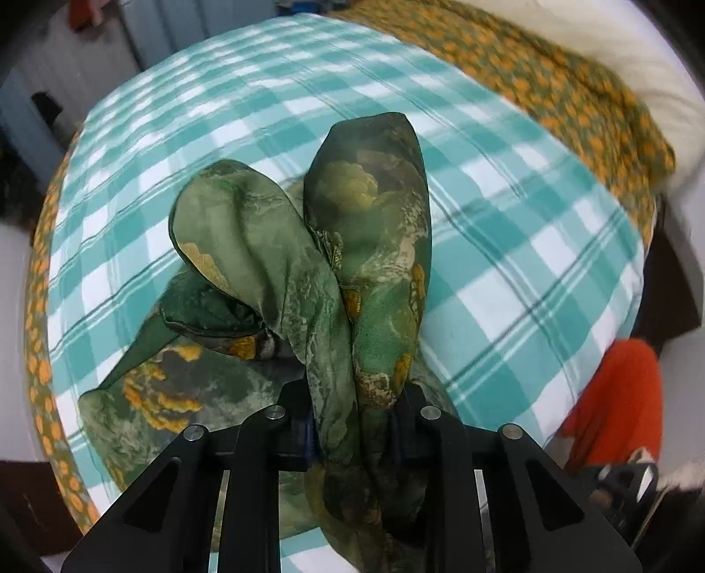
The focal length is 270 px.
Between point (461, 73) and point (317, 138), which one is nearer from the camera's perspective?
point (317, 138)

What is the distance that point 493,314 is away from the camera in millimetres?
298

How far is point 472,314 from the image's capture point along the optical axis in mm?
299

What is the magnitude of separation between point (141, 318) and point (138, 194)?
0.276m

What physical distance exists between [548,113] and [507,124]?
0.218m

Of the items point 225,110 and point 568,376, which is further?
point 225,110

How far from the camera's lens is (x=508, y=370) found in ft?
0.882

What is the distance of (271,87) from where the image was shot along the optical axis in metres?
0.512

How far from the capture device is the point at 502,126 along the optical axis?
0.462 meters

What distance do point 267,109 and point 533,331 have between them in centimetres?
63.3

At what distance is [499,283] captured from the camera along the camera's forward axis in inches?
12.40

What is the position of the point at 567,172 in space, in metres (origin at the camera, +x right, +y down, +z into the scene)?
(0.479, -0.264, 0.411)

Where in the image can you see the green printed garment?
(366,247)

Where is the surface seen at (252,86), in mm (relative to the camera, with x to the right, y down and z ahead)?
(-254, -534, 522)

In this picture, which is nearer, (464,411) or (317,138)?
(464,411)

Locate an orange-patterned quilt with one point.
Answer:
(586, 110)

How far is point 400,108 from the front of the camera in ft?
1.544

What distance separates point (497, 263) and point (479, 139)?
0.964ft

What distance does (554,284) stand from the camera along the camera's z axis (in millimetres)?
311

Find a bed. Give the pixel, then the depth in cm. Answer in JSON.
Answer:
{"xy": [551, 247], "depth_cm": 33.7}
